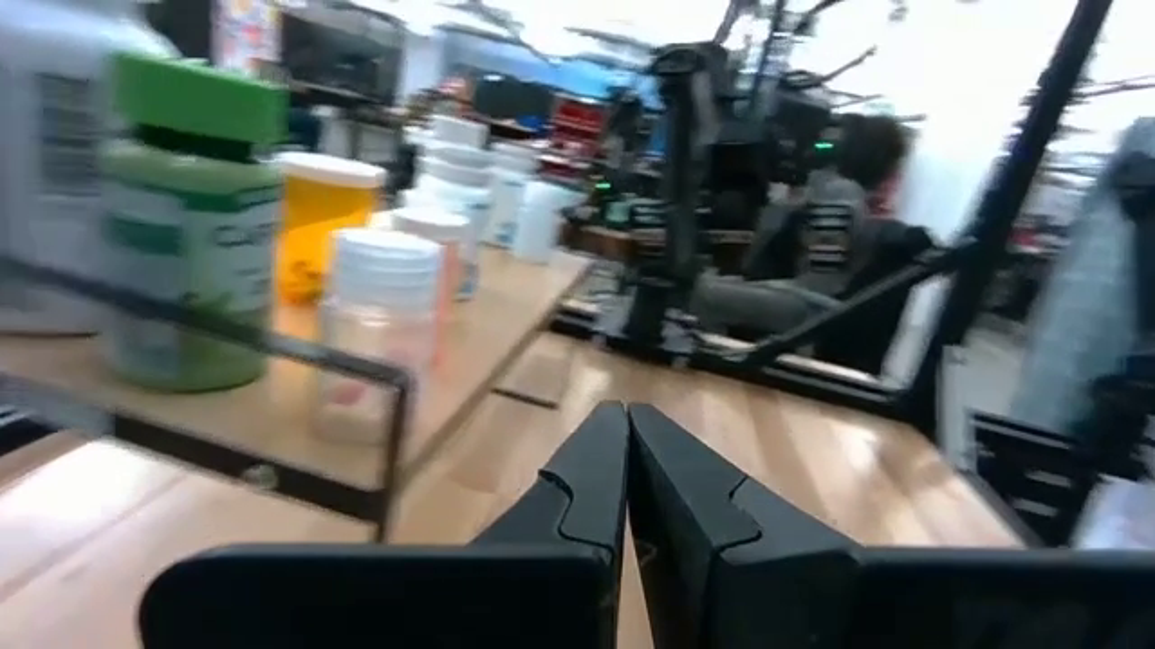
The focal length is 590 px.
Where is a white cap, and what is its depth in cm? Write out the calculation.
Pixel: (387, 262)
Opposite edges: (334, 262), (438, 276)
Size in the image = √((438 − 334)² + (276 − 262)²) = 105 px
True size ≈ 3.1 cm
Distance from the camera = focal length × true size ÷ size in the image = 590 × 3.1 ÷ 105 = 17.4 cm
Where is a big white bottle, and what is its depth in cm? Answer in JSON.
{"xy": [62, 35], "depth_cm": 17.0}
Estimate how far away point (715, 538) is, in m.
0.06
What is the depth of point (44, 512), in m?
0.31
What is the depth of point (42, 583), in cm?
27.0
